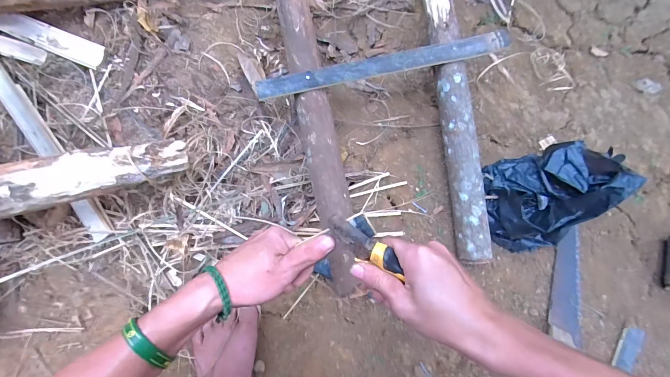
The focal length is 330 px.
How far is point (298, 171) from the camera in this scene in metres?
0.555

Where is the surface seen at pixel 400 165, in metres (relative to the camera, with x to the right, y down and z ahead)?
(0.116, -0.040, 0.586)

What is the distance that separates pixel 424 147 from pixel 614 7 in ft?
1.711

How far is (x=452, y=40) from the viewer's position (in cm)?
53.7

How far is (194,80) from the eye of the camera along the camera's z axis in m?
0.577

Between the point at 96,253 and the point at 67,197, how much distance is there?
0.429 ft

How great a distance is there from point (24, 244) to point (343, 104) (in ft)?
1.828

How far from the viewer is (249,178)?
0.543 m

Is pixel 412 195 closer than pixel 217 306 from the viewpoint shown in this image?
No

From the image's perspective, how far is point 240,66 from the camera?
1.913 feet

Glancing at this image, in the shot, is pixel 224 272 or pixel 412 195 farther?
pixel 412 195

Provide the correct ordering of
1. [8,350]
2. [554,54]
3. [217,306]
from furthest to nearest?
1. [554,54]
2. [8,350]
3. [217,306]

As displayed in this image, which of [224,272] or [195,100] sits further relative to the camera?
[195,100]

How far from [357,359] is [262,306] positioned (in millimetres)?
178

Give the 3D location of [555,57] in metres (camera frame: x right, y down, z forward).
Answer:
(0.422, -0.251, 0.632)

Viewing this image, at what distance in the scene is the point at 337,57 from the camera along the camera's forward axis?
61.1 centimetres

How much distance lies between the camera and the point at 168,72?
1.894 ft

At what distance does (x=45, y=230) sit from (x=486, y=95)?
2.521 ft

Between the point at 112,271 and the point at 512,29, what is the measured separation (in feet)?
2.775

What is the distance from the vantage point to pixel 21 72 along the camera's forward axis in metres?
0.555

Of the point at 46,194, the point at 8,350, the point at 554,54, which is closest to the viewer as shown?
the point at 46,194

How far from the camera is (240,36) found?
23.33 inches

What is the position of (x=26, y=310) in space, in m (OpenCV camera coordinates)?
(-0.478, 0.190, 0.512)
